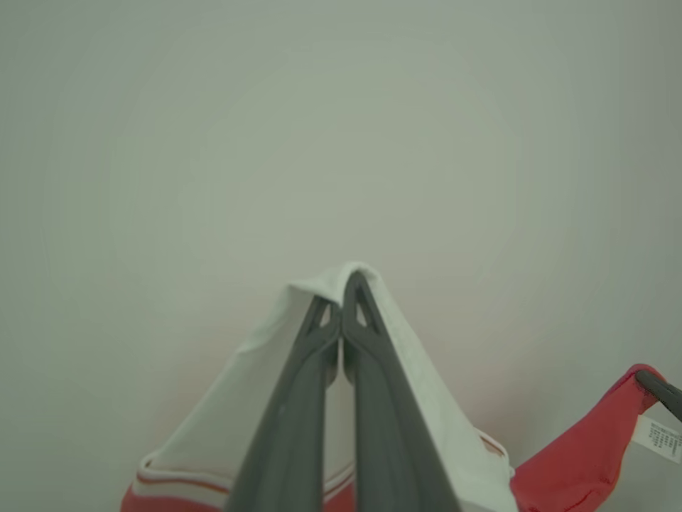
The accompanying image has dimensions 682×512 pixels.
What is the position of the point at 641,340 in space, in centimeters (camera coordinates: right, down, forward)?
(34.5, 9.7, 39.8)

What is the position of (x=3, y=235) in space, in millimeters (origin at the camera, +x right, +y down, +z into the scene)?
(-157, -10, 153)

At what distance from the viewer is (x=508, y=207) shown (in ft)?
0.908

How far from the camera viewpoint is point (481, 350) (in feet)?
0.961

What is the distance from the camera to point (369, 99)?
0.246m

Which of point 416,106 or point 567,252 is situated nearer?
point 416,106

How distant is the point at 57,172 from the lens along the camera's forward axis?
0.571ft

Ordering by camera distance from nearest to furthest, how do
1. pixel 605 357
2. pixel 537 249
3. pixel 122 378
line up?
pixel 122 378 < pixel 537 249 < pixel 605 357

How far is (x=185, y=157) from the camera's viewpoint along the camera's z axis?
0.612ft

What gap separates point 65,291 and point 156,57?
0.164 metres

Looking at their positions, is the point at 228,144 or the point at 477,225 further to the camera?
the point at 477,225

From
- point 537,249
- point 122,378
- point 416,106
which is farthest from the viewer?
point 537,249

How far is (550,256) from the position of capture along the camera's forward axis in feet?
1.007

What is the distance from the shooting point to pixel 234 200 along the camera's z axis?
7.61 inches

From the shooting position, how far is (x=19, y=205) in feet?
0.515

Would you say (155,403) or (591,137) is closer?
(155,403)

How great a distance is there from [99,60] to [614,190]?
440 millimetres

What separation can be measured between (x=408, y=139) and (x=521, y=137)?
0.107 meters

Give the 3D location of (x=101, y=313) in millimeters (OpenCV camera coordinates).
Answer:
(-124, 30, 176)

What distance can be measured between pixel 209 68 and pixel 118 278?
15.7 cm

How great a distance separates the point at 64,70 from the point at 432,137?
242 mm

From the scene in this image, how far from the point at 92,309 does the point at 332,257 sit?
0.134m

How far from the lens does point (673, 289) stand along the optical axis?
0.408 metres
